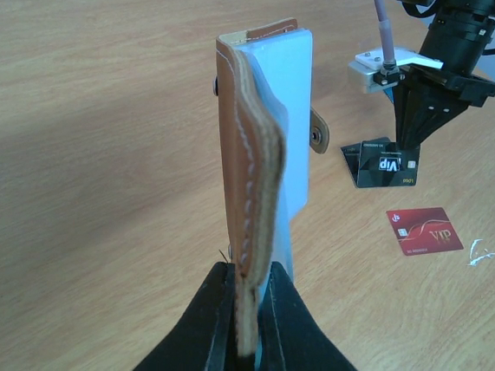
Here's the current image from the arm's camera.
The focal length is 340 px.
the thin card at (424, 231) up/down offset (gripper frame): 6.7 inches down.
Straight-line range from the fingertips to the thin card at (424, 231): 14.1 inches.
